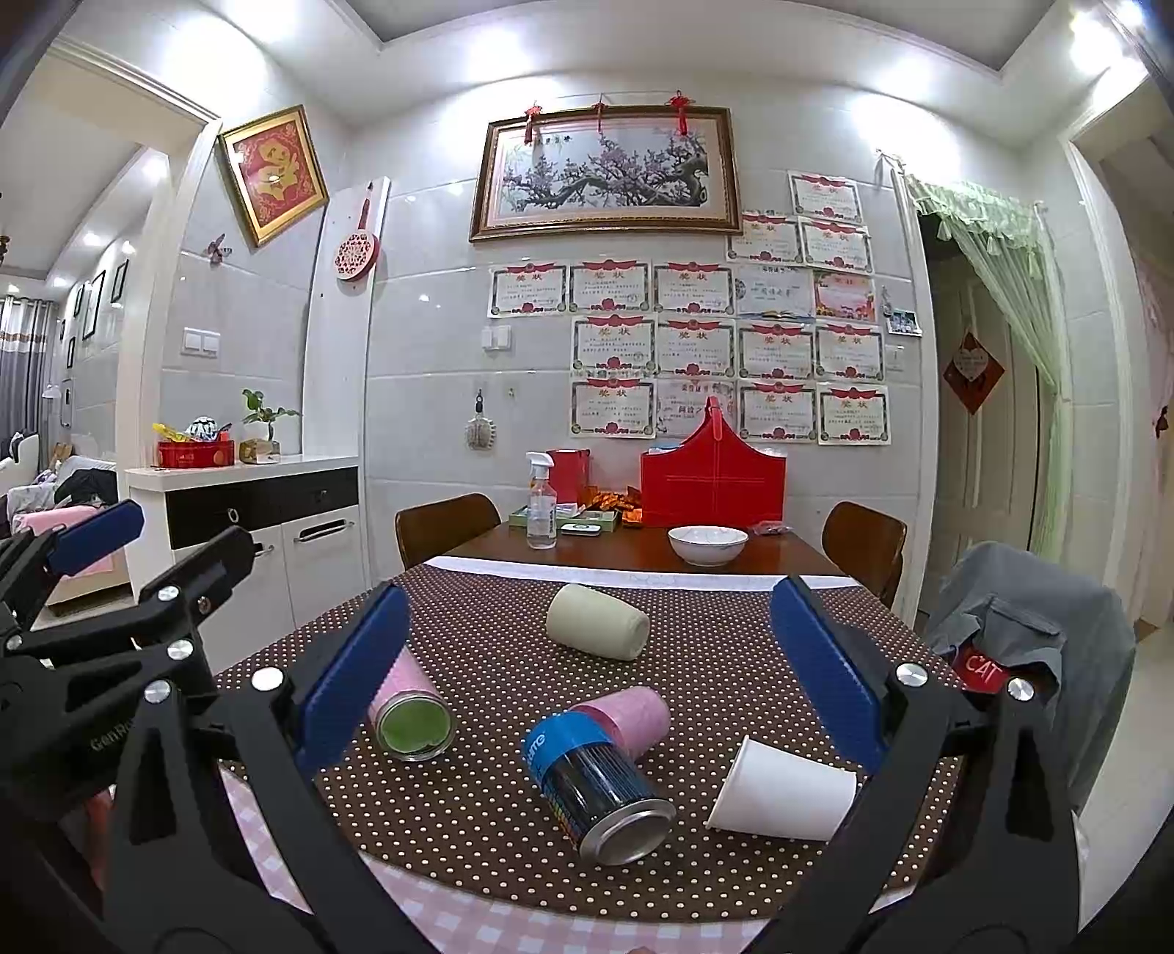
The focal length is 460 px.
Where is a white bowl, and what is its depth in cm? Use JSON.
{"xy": [709, 545], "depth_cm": 85.7}
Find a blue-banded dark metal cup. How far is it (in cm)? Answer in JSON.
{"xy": [595, 786], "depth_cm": 22.0}
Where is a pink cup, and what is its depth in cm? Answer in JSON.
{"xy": [635, 720], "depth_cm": 30.5}
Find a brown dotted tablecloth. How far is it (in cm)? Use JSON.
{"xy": [514, 661], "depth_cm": 48.8}
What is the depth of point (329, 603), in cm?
139.7
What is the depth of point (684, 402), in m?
1.44
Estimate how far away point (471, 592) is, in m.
0.71
